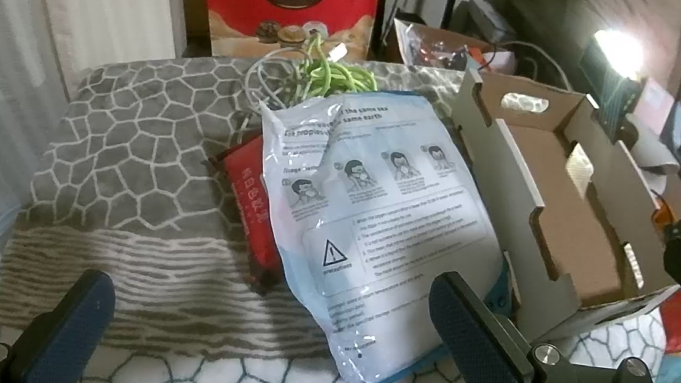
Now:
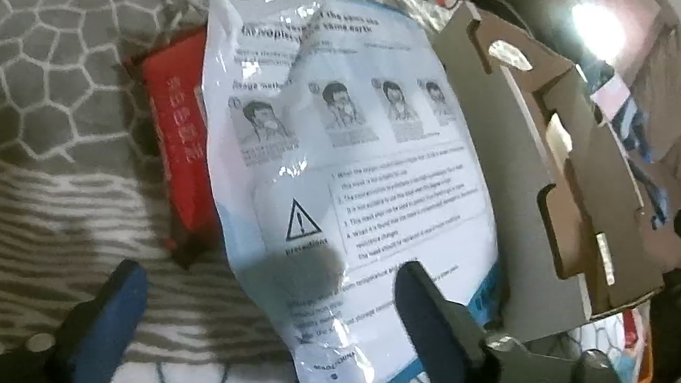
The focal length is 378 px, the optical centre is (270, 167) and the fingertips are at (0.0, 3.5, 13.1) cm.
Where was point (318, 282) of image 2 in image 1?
[346, 292]
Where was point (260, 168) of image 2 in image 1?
[305, 221]
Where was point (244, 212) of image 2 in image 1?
[296, 251]
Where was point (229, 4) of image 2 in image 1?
[274, 118]
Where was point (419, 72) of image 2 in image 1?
[423, 140]
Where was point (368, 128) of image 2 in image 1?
[379, 188]
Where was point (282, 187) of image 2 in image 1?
[319, 232]
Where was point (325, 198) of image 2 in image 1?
[349, 237]
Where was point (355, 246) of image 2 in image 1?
[371, 267]
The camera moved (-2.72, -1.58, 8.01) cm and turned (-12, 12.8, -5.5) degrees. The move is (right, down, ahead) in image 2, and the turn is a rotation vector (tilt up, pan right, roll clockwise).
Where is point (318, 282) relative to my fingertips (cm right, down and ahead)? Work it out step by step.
Match in image 1: (346, 292)
Lens distortion: small
Without the rotation = (346, 292) rotated by (12, -12.8, 5.5) degrees = (251, 210)
Shift in y = 210 - 282 = -72 px
Pixels from centre = 210 - 167 = 43 px
Depth = (focal length * move down - pixels from centre * move ahead) / shift = (378 * (-1.58) - 43 * 8.01) / (-72) = (-597.24 - 344.43) / (-72) = -941.67 / (-72) = 13.1 cm
Right of the camera = (x - centre x) * depth / focal length = (318 - 270) * 13.1 / 378 = 1.7 cm
Down from the camera = (y - centre y) * depth / focal length = (282 - 167) * 13.1 / 378 = 4.0 cm
Offset = (right, down, depth) - fingertips = (1.7, 4.0, 13.1) - (0.0, 3.5, 13.1) = (1.7, 0.5, 0.0) cm
Between the fingers? yes
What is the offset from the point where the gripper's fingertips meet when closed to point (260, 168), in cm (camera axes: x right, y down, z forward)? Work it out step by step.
Match in image 1: (305, 221)
Lens distortion: small
Without the rotation = (305, 221) rotated by (12, -12.8, 5.5) degrees = (219, 140)
Shift in x = 219 - 260 = -41 px
Pixels from centre = 219 - 270 = -51 px
Depth = (focal length * move right - pixels from centre * move ahead) / shift = (378 * (-2.72) - (-51) * 8.01) / (-41) = (-1028.16 - (-408.51)) / (-41) = -619.65 / (-41) = 15.1 cm
Right of the camera = (x - centre x) * depth / focal length = (260 - 270) * 15.1 / 378 = -0.4 cm
Down from the camera = (y - centre y) * depth / focal length = (168 - 167) * 15.1 / 378 = 0.0 cm
Offset = (right, down, depth) - fingertips = (-0.4, 0.0, 15.1) - (0.0, 3.5, 13.1) = (-0.4, -3.5, 2.0) cm
Between the fingers? no
